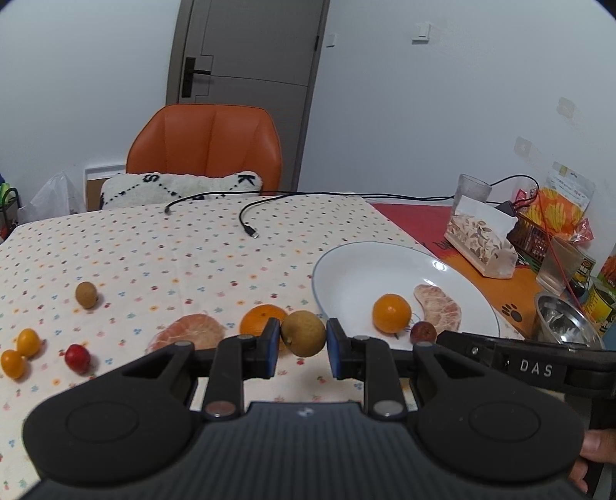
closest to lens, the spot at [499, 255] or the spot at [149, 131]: The spot at [499, 255].
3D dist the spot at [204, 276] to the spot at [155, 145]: 25 in.
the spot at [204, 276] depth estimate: 12 in.
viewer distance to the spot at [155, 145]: 28 in.
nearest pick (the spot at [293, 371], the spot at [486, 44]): The spot at [293, 371].
